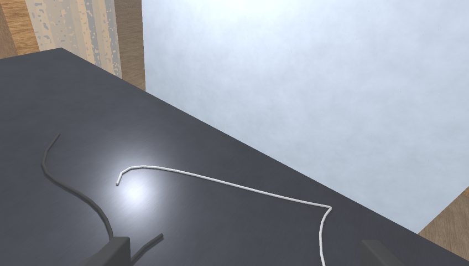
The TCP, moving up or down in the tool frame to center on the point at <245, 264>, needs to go 5.7 inches down.
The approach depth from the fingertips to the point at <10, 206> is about 9.0 inches.
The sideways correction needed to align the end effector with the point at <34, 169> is 13.5 inches left.
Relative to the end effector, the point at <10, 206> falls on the left.
